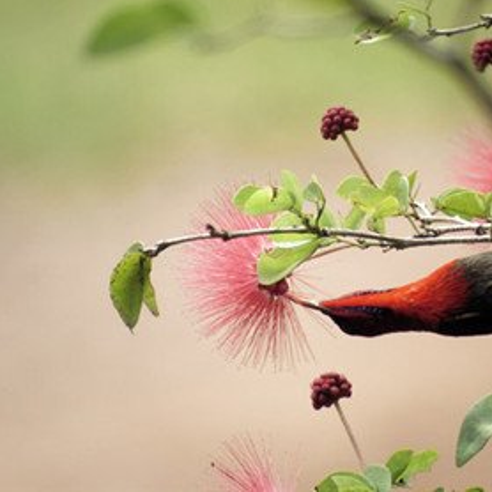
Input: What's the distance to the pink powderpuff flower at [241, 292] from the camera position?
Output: I'd say 23.2 inches.
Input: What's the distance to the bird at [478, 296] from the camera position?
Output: I'd say 22.9 inches.
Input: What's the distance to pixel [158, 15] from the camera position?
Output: I'd say 15.7 inches.
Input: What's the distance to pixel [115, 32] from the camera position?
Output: I'd say 15.7 inches.
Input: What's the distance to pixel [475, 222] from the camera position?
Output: I'd say 23.2 inches.
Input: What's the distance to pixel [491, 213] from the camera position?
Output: I'd say 22.6 inches.
